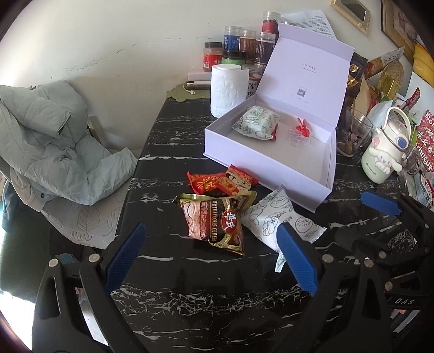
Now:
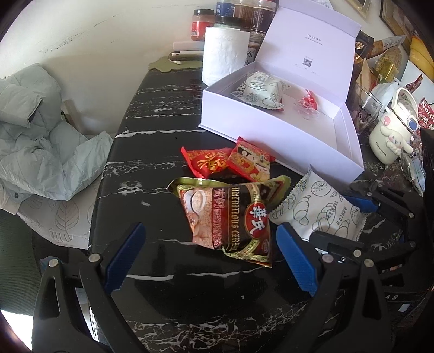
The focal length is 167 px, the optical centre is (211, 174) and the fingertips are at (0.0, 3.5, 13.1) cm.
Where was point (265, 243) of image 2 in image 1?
[236, 237]
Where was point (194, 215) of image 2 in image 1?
[189, 219]
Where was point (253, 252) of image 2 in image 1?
[228, 243]
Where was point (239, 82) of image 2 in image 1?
[239, 115]
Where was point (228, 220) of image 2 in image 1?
[210, 221]
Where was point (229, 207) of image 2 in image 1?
[211, 213]
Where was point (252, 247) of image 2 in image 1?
[227, 239]
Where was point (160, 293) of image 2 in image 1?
[162, 269]
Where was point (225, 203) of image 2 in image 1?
[208, 211]
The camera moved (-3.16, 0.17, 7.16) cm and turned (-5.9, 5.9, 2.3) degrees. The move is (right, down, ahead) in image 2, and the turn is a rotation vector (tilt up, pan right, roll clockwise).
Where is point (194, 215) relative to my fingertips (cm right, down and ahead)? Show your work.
In image 1: (189, 219)
Lens distortion: small
With the camera's turn undone = (189, 219) rotated by (5.9, -5.9, -2.3) degrees = (173, 203)
Shift in x = 173 - 194 = -21 px
Pixels from centre = 173 - 211 = -38 px
Depth = (focal length * move right - pixels from centre * move ahead) / shift = (167 * (-3.16) - (-38) * 7.16) / (-21) = (-527.72 - (-272.08)) / (-21) = -255.64 / (-21) = 12.2 cm
Right of the camera = (x - centre x) * depth / focal length = (194 - 211) * 12.2 / 167 = -1.2 cm
Down from the camera = (y - centre y) * depth / focal length = (215 - 174) * 12.2 / 167 = 3.0 cm
Offset = (right, down, depth) - fingertips = (-1.2, 3.0, 12.2) - (0.0, 3.5, 13.1) = (-1.2, -0.5, -0.9) cm
Between the fingers? yes
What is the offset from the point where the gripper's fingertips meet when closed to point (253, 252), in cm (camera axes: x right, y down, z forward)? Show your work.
In image 1: (228, 243)
Lens distortion: too large to triangulate
Depth: about 11.5 cm
Right of the camera: about 3.2 cm
Down from the camera: about 6.0 cm
Offset = (right, down, depth) - fingertips = (3.2, 6.0, 11.5) - (0.0, 3.5, 13.1) = (3.2, 2.5, -1.6) cm
Between the fingers? no
